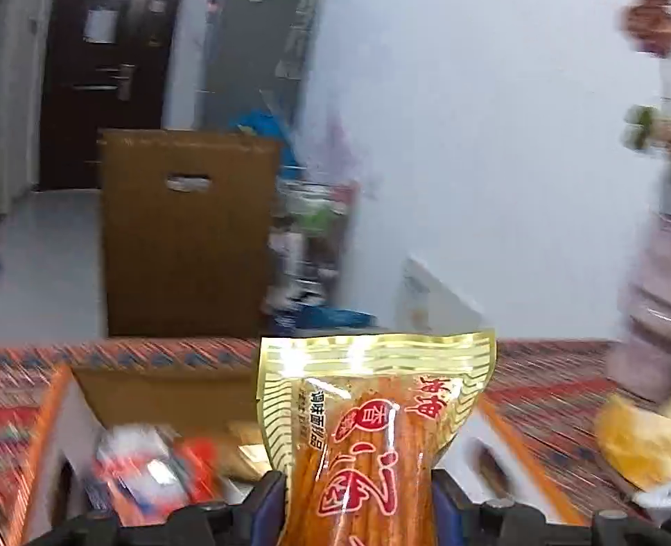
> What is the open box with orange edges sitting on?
A patterned reddish cloth
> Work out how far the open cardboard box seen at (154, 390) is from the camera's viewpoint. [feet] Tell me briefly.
Roughly 1.3 feet.
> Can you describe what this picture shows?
A gripper holds a packet of orange-brown stick snacks with red Chinese writing above an open box on a patterned cloth, with a dark door and a pale wall blurred in the background.
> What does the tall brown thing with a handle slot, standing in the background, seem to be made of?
Cardboard
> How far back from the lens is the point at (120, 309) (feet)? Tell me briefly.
3.5 feet from the camera.
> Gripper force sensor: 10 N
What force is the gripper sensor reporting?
The gripper force sensor reports 10 N.
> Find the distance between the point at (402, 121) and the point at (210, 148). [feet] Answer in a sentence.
They're about 2.6 feet apart.
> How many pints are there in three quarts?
Six pints
